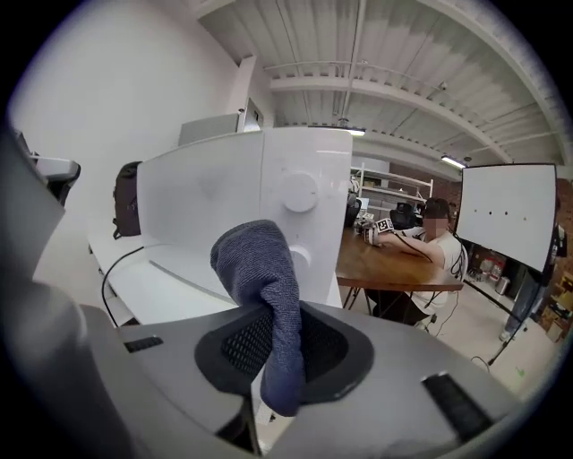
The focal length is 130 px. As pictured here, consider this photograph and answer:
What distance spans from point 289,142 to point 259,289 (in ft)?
0.45

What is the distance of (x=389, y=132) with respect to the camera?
7.837ft

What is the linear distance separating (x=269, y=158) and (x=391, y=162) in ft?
15.11

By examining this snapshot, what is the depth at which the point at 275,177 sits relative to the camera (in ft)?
0.43

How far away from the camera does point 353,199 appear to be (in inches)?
56.09

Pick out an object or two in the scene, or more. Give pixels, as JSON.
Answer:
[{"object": "cloth", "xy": [260, 268]}]

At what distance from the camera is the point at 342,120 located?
1.97m

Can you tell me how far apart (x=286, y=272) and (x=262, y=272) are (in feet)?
0.06

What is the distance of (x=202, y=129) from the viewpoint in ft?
2.32

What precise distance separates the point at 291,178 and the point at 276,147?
0.04 m

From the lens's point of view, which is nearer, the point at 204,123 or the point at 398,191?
the point at 204,123

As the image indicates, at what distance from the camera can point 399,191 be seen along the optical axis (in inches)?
123.08

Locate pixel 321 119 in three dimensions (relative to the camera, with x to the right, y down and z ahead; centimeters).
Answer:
(78.8, -257.6, 258.1)

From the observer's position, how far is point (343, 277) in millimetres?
369

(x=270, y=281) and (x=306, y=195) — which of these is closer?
(x=270, y=281)

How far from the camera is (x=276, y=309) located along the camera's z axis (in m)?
0.09

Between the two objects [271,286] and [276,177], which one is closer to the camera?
[271,286]

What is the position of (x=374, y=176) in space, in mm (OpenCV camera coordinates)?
(2192, -1363, 2938)
